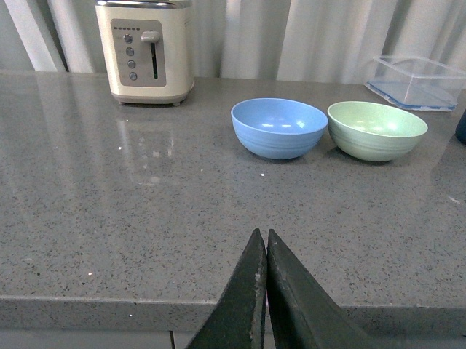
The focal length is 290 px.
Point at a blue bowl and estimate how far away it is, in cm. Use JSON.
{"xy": [298, 125], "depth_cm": 45.3}
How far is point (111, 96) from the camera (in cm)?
62.3
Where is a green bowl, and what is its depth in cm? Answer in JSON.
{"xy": [362, 123], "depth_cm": 47.0}
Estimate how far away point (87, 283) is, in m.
0.231
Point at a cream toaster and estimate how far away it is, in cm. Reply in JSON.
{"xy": [146, 38], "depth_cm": 46.7}
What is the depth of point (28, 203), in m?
0.310
